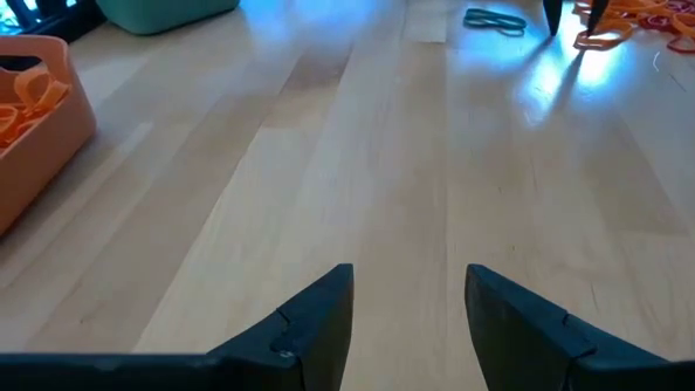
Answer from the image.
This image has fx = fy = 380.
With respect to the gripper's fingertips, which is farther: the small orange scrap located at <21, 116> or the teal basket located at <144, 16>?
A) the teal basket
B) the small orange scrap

A) the teal basket

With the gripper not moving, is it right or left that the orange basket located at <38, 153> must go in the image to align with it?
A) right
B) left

A) right

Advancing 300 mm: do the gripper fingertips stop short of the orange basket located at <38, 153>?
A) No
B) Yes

A) No

